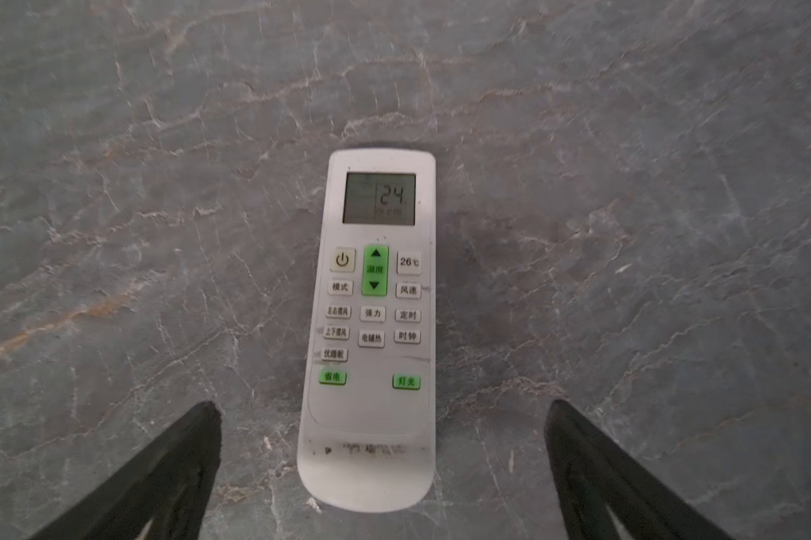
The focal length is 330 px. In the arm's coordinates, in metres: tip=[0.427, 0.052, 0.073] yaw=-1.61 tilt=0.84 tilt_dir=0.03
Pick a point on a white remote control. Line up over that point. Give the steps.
White remote control: at (368, 408)
Spot straight below the gripper: (387, 409)
Error right in the image ≈ -0.008 m
Error up in the image ≈ 0.001 m
Image right, in the arm's axes = (cos(yaw), sin(yaw)) = (cos(-1.61), sin(-1.61)) = (-0.039, -0.999)
Image up, in the arm's axes = (-sin(yaw), cos(yaw)) = (0.999, -0.039)
Move = error right · image right + error up · image up = -0.008 · (-0.039, -0.999) + 0.001 · (0.999, -0.039) = (0.001, 0.008) m
Goal = tip + move = (0.427, 0.052) + (0.001, 0.008) = (0.428, 0.060) m
Length of the move = √(0.001² + 0.008²) = 0.008 m
Lined up before moving (within 0.02 m)? 0.008 < 0.02, so yes
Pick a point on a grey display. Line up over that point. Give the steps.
Grey display: at (378, 194)
Spot straight below the gripper: (387, 409)
Error right in the image ≈ -0.004 m
Error up in the image ≈ 0.092 m
Image right, in the arm's axes = (cos(yaw), sin(yaw)) = (cos(-1.61), sin(-1.61)) = (-0.039, -0.999)
Image up, in the arm's axes = (-sin(yaw), cos(yaw)) = (0.999, -0.039)
Move = error right · image right + error up · image up = -0.004 · (-0.039, -0.999) + 0.092 · (0.999, -0.039) = (0.092, 0.000) m
Goal = tip + move = (0.427, 0.052) + (0.092, 0.000) = (0.519, 0.052) m
Length of the move = √(0.092² + 0.000²) = 0.092 m
Lined up before moving (within 0.02 m)? 0.092 ≥ 0.02, so no
